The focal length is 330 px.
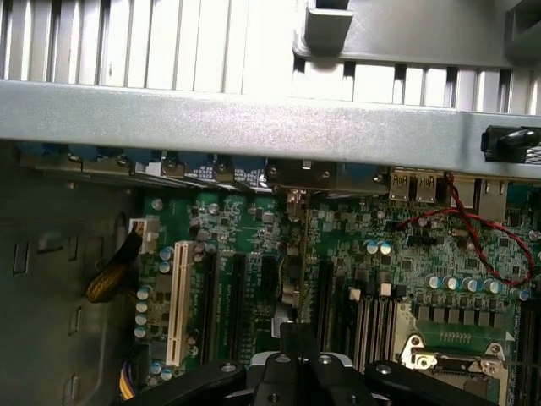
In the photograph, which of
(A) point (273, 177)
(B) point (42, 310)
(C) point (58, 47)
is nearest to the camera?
(A) point (273, 177)

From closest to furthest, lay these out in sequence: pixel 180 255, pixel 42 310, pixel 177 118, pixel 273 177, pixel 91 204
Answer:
pixel 177 118
pixel 273 177
pixel 42 310
pixel 91 204
pixel 180 255

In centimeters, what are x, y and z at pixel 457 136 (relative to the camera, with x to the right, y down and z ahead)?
(5.0, -1.9, 8.8)

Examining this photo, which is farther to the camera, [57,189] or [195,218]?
[195,218]

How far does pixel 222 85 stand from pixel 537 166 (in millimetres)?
223

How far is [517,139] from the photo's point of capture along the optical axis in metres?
0.081

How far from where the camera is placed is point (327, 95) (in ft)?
0.851

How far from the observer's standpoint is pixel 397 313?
0.237m

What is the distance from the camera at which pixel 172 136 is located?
3.58 inches

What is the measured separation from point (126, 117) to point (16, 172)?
0.080 m

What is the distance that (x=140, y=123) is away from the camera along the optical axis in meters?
0.091

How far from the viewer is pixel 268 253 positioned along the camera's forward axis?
243 millimetres

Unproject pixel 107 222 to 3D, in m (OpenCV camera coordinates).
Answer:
(-0.104, 0.010, 0.212)

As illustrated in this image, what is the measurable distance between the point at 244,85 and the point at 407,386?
231 millimetres

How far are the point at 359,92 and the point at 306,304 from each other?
0.167 metres

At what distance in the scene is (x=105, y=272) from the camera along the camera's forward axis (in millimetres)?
177

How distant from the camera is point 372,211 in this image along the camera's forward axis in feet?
0.784

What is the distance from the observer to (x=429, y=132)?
8.8 centimetres

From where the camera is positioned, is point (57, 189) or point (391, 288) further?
point (391, 288)

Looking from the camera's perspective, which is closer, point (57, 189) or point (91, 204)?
point (57, 189)

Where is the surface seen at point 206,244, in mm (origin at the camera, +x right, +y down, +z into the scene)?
(-46, 28, 244)

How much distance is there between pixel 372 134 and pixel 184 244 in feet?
0.565

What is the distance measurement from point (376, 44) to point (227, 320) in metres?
0.237
